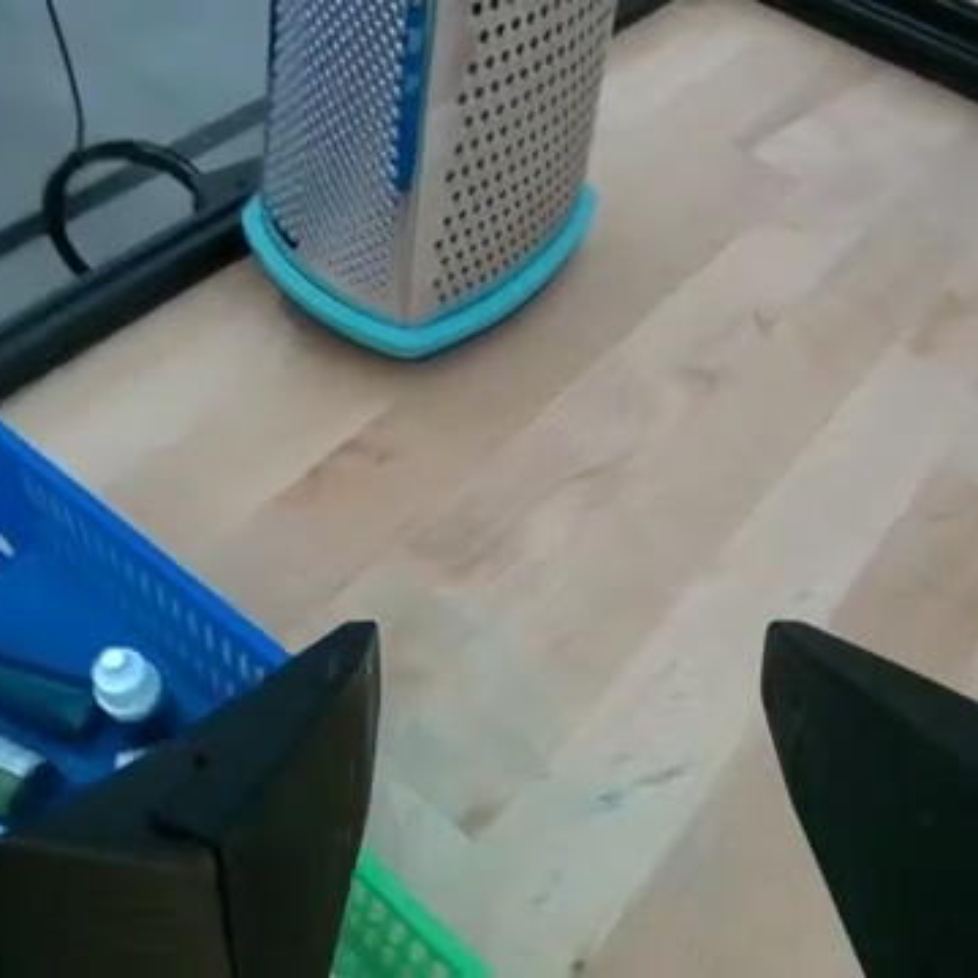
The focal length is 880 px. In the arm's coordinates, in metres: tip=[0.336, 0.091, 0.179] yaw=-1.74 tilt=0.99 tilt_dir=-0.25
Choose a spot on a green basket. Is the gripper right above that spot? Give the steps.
Green basket: at (400, 941)
Where the gripper would land: (451, 939)
Error right in the picture ≈ -0.016 m
Error up in the picture ≈ -0.008 m
Picture right, in the arm's axes = (cos(yaw), sin(yaw)) = (cos(-1.74), sin(-1.74)) = (-0.168, -0.986)
Picture up, in the arm's axes = (-sin(yaw), cos(yaw)) = (0.986, -0.168)
Move = error right × picture right + error up × picture up = -0.016 × (-0.168, -0.986) + (-0.008) × (0.986, -0.168) = (-0.005, 0.017) m
New position = tip + move = (0.336, 0.091) + (-0.005, 0.017) = (0.331, 0.108) m
Length of the move = √((-0.005)² + 0.017²) = 0.018 m
Lined up (within 0.02 m)? 0.018 < 0.02, so yes
